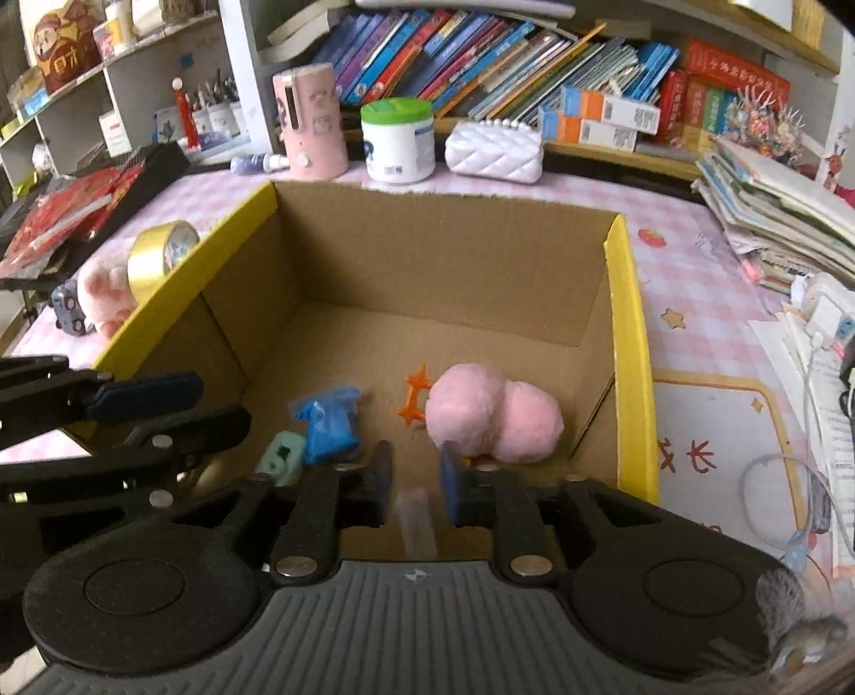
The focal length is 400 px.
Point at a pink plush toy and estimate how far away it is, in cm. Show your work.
Position in the image: (508, 421)
Edges: (429, 394), (557, 440)
Size in pixels = sqrt((557 - 429)^2 + (440 - 394)^2) = 136 px
True size: about 7.6 cm
Depth = focal length * true size / size in pixels = 400 * 7.6 / 136 = 22.4 cm
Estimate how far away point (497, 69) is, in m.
0.487
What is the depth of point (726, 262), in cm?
36.8
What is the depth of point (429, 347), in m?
0.304
